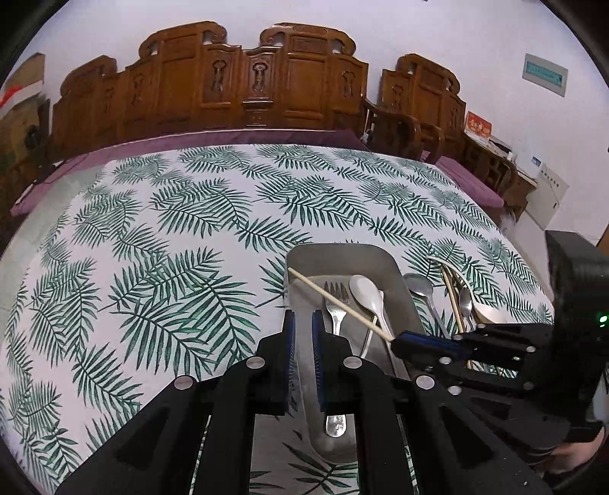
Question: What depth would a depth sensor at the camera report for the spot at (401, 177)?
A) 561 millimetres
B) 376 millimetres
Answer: A) 561 millimetres

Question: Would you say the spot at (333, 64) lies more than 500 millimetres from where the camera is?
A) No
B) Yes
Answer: B) Yes

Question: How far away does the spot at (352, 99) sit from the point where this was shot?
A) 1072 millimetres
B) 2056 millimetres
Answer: A) 1072 millimetres

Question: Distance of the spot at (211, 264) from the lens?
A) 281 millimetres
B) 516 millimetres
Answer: A) 281 millimetres

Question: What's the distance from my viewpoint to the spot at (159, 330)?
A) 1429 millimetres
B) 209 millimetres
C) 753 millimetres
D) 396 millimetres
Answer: B) 209 millimetres

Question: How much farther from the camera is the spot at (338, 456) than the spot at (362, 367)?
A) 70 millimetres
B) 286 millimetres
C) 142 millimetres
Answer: A) 70 millimetres

